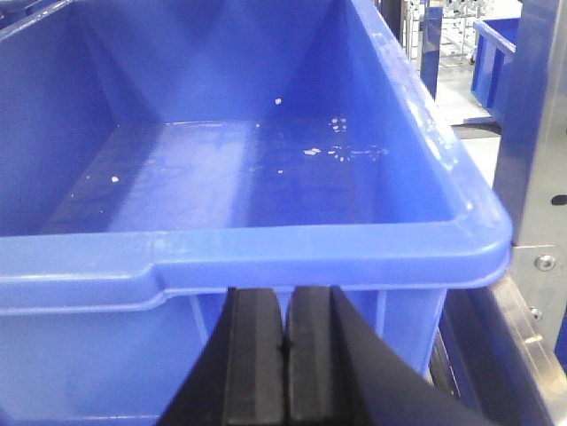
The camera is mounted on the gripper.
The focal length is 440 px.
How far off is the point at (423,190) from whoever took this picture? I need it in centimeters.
19.2

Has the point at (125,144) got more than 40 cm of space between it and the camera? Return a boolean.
true

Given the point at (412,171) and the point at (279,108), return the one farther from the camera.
point at (279,108)

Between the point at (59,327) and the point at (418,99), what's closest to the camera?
point at (59,327)

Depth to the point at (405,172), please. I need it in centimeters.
22.6

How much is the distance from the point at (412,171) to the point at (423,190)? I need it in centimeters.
2.1

